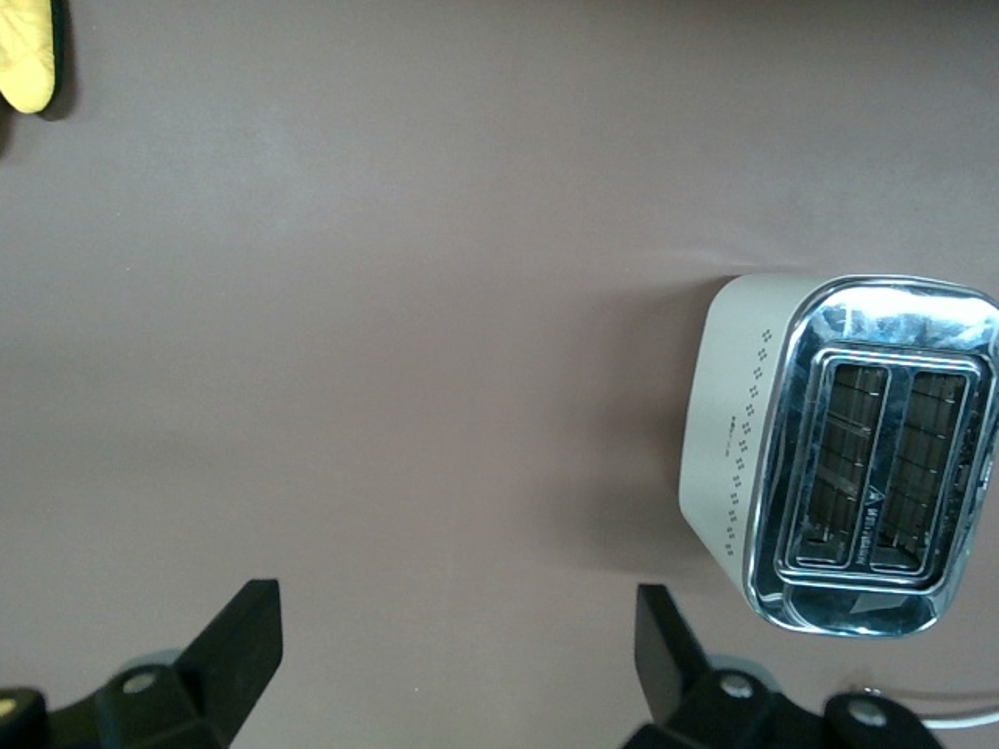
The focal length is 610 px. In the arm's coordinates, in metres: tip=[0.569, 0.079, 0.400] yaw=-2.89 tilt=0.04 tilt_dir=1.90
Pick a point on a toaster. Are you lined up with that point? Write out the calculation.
Toaster: pixel (840, 436)
Spot straight below the gripper: (486, 375)
Error right in the picture: about 0.250 m
Error up in the picture: about -0.023 m
Picture right, in the arm's axes = (cos(yaw), sin(yaw)) = (cos(-2.89), sin(-2.89)) = (-0.969, -0.249)
Picture up, in the arm's axes = (-sin(yaw), cos(yaw)) = (0.249, -0.969)
Move = error right * picture right + error up * picture up = 0.250 * (-0.969, -0.249) + (-0.023) * (0.249, -0.969) = (-0.248, -0.040) m
Target = tip + move = (0.569, 0.079) + (-0.248, -0.040) = (0.321, 0.039) m
Length of the move = sqrt((-0.248)^2 + (-0.040)^2) = 0.251 m
Lined up (within 0.02 m)? 0.251 >= 0.02, so no
